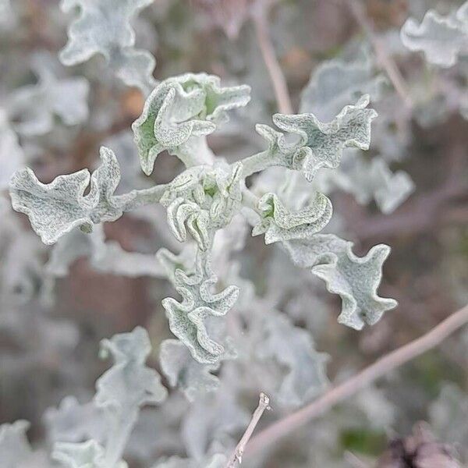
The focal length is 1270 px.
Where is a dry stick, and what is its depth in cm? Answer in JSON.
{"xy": [271, 62], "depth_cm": 27.6}
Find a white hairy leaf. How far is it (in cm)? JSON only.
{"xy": [313, 140], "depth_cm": 20.0}
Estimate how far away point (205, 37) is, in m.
0.303
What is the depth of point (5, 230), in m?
0.278
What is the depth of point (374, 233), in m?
0.313
